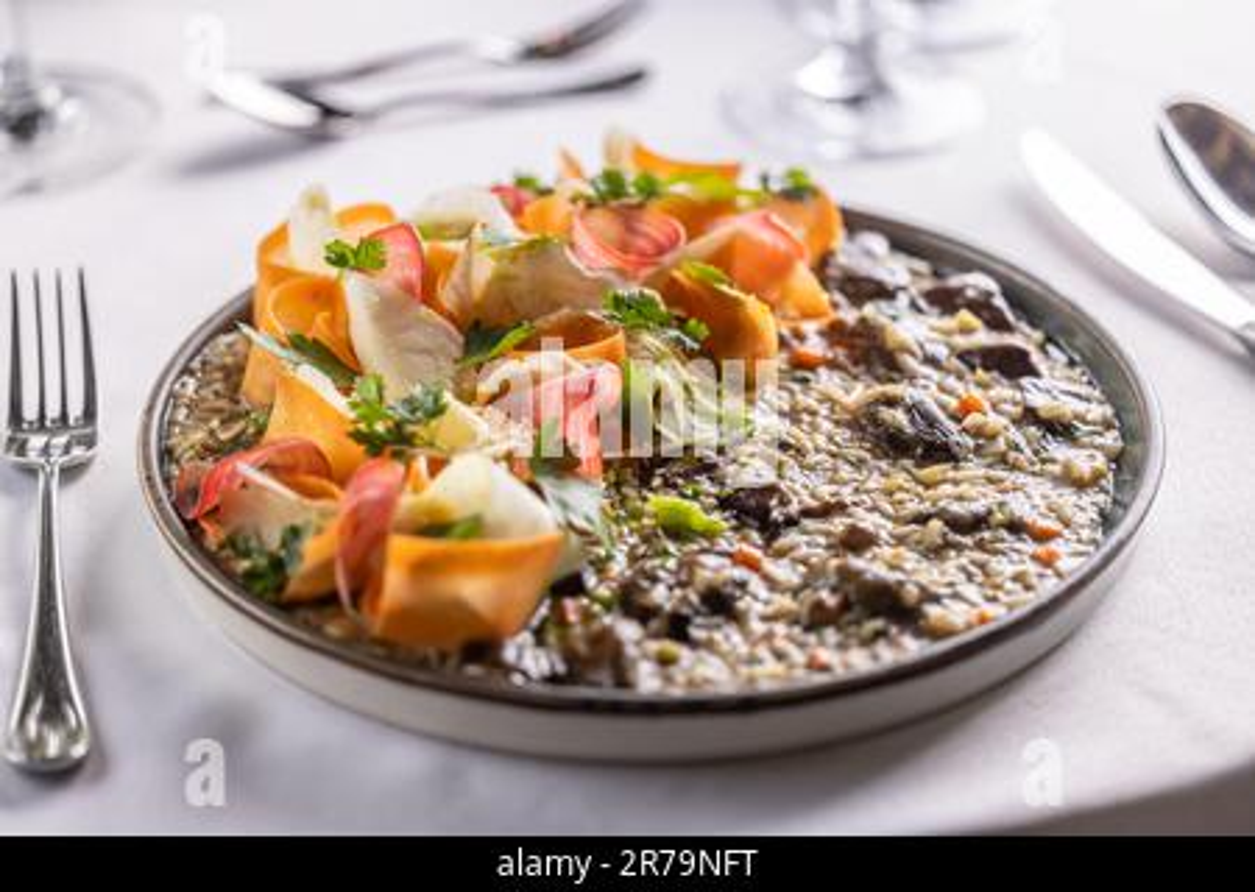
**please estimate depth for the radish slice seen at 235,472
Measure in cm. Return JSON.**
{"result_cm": 66.1}

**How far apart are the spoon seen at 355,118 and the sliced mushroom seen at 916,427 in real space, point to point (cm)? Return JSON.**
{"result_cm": 31.9}

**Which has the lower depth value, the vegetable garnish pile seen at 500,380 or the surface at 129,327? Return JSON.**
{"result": "vegetable garnish pile seen at 500,380"}

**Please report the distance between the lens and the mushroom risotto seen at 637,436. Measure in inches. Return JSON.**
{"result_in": 27.4}

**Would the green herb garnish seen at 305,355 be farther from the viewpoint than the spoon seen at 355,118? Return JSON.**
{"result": false}

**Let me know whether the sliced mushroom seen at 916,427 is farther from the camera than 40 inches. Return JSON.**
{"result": false}

